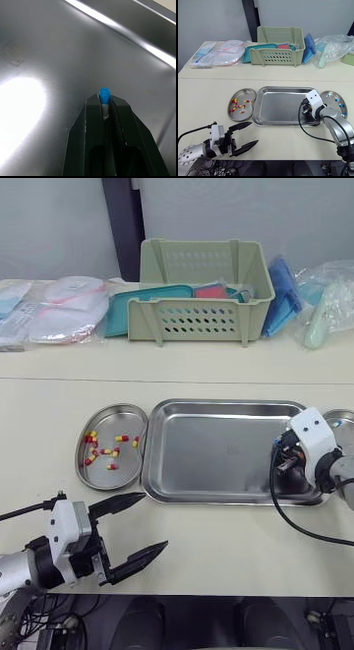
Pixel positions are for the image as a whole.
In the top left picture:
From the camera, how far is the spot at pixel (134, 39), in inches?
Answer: 4.9 inches
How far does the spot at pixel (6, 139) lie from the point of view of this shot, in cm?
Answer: 9.1 centimeters
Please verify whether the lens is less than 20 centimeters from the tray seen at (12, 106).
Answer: yep
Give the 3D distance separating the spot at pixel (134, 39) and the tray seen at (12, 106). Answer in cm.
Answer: 11.0 centimeters
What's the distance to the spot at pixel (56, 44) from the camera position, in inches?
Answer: 4.8 inches
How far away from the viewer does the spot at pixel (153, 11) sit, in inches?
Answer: 4.3 inches
